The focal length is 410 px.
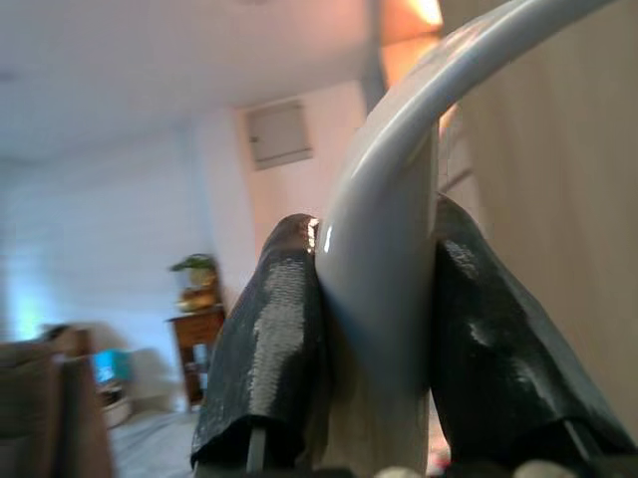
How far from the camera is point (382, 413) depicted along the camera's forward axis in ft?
0.238

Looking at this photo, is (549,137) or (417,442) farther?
(549,137)

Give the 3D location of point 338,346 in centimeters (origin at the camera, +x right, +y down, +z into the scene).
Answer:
(0.3, 1.9, 6.7)

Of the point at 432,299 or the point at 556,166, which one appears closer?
the point at 432,299

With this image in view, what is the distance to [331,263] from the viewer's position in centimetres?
6.3

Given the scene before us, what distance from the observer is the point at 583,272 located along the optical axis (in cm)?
89.3

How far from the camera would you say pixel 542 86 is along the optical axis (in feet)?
2.894

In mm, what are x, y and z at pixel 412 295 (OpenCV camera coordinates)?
(15, 10, 64)

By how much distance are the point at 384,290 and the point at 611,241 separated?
1.042 meters

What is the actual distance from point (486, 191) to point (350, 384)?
936mm

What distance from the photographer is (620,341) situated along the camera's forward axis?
0.880 metres

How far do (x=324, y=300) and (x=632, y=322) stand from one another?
107.8cm

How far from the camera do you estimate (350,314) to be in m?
0.064

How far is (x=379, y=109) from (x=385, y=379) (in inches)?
1.79

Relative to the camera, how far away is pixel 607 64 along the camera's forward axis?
33.76 inches

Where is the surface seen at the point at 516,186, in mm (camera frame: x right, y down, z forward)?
(447, -105, 909)

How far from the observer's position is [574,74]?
869 mm

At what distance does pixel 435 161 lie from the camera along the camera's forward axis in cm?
6.1

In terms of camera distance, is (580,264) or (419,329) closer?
(419,329)

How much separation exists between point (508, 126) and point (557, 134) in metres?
0.104

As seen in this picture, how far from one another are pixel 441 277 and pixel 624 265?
1.047m
